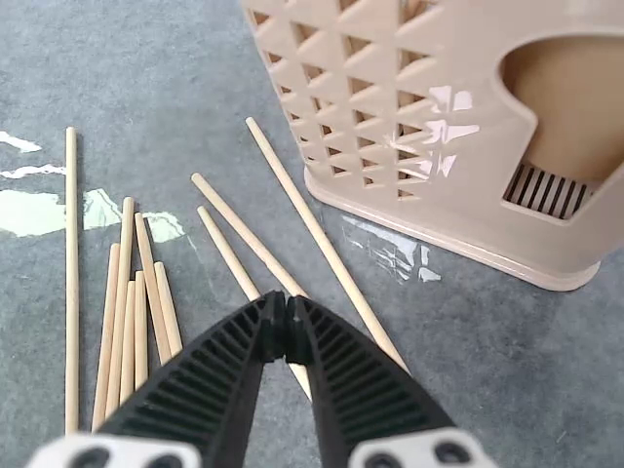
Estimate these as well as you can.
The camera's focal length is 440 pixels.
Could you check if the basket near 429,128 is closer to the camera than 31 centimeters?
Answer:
yes
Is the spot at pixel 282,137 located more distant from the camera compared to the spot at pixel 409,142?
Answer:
yes
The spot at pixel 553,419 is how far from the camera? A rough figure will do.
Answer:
18 centimeters
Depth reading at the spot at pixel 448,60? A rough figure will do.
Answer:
11 centimeters
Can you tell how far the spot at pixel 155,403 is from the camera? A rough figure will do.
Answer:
9 centimeters
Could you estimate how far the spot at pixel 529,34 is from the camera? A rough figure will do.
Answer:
9 centimeters
